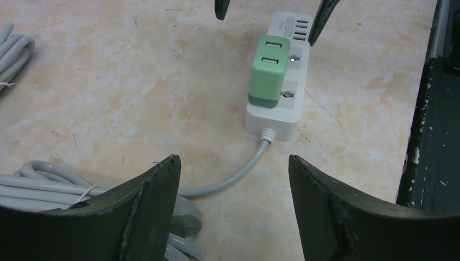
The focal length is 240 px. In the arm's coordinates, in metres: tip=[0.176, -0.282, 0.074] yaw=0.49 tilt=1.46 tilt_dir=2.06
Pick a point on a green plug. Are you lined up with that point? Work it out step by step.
Green plug: pixel (267, 67)
Spot straight below the gripper: (237, 193)
Gap right in the image ≈ 0.025 m
Gap up in the image ≈ 0.066 m
Image right, in the arm's axes = (cos(yaw), sin(yaw)) = (cos(0.49), sin(0.49)) = (0.882, 0.471)
Image up, in the arm's axes = (-sin(yaw), cos(yaw)) = (-0.471, 0.882)
Move = gap right × image right + gap up × image up = 0.025 × (0.882, 0.471) + 0.066 × (-0.471, 0.882) = (-0.009, 0.070) m
Target = tip + move = (0.176, -0.282) + (-0.009, 0.070) = (0.167, -0.212) m
Length of the move = √((-0.009)² + 0.070²) = 0.071 m
Lined up (within 0.02 m)? 0.071 ≥ 0.02, so no
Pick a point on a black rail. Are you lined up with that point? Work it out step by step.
Black rail: pixel (434, 136)
Spot straight below the gripper: (237, 193)
Gap right in the image ≈ 0.189 m
Gap up in the image ≈ 0.051 m
Image right, in the arm's axes = (cos(yaw), sin(yaw)) = (cos(0.49), sin(0.49)) = (0.882, 0.471)
Image up, in the arm's axes = (-sin(yaw), cos(yaw)) = (-0.471, 0.882)
Move = gap right × image right + gap up × image up = 0.189 × (0.882, 0.471) + 0.051 × (-0.471, 0.882) = (0.143, 0.134) m
Target = tip + move = (0.176, -0.282) + (0.143, 0.134) = (0.319, -0.148) m
Length of the move = √(0.143² + 0.134²) = 0.196 m
Lined up (within 0.02 m)? 0.196 ≥ 0.02, so no
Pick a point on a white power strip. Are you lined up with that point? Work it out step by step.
White power strip: pixel (287, 106)
Spot straight below the gripper: (237, 193)
Gap right in the image ≈ 0.046 m
Gap up in the image ≈ 0.067 m
Image right, in the arm's axes = (cos(yaw), sin(yaw)) = (cos(0.49), sin(0.49)) = (0.882, 0.471)
Image up, in the arm's axes = (-sin(yaw), cos(yaw)) = (-0.471, 0.882)
Move = gap right × image right + gap up × image up = 0.046 × (0.882, 0.471) + 0.067 × (-0.471, 0.882) = (0.009, 0.081) m
Target = tip + move = (0.176, -0.282) + (0.009, 0.081) = (0.185, -0.201) m
Length of the move = √(0.009² + 0.081²) = 0.081 m
Lined up (within 0.02 m)? 0.081 ≥ 0.02, so no
